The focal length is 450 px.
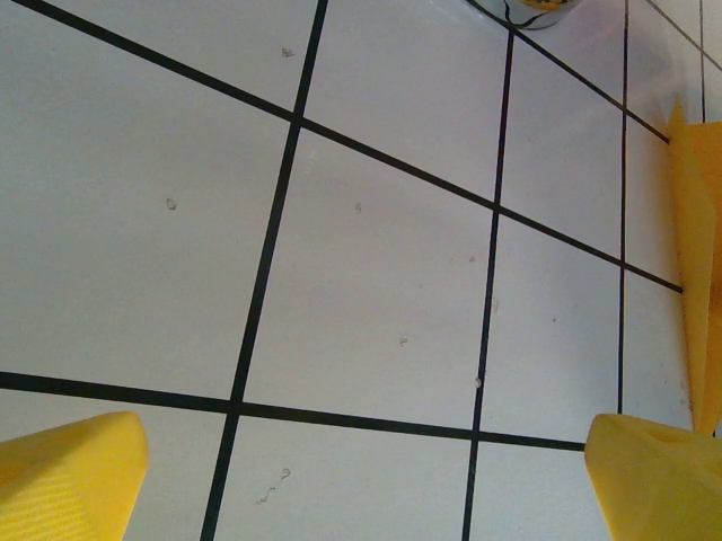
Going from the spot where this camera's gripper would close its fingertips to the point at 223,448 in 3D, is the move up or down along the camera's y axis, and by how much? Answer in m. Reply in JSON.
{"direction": "down", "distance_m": 0.018}

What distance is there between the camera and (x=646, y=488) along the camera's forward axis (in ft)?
0.25

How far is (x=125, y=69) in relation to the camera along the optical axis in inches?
5.23

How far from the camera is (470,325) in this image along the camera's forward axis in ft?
0.61

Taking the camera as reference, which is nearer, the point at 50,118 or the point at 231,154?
the point at 50,118

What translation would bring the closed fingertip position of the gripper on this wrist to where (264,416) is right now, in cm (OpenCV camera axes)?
(-3.1, 1.1, 4.6)

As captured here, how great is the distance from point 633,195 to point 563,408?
0.462 feet

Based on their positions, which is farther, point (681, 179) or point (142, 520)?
point (681, 179)

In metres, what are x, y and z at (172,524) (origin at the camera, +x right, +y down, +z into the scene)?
(-0.052, 0.070, 0.123)

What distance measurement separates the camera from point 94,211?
0.12m

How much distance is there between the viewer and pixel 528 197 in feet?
0.71

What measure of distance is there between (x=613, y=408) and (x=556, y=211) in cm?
10.6

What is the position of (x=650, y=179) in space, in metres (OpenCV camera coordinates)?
(0.182, -0.059, 0.277)

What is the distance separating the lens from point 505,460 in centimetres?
18.7

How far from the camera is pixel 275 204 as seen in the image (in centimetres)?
15.1

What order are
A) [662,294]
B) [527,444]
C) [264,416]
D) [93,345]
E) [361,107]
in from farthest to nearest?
[662,294] > [527,444] > [361,107] > [264,416] > [93,345]

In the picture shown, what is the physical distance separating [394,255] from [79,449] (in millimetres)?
121

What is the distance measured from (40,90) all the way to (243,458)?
119mm

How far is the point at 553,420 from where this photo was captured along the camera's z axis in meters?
0.20

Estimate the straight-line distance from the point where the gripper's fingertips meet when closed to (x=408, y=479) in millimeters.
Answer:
82

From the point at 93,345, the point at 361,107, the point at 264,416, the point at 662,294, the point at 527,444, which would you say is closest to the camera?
the point at 93,345

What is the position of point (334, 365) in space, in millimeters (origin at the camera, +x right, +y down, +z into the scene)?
(-8, 32, 154)

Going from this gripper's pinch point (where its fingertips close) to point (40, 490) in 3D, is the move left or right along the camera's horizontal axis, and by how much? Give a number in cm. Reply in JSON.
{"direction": "left", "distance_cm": 4.8}

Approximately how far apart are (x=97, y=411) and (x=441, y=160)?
15.4 centimetres

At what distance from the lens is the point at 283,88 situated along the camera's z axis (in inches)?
6.24

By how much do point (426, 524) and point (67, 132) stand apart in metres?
0.17
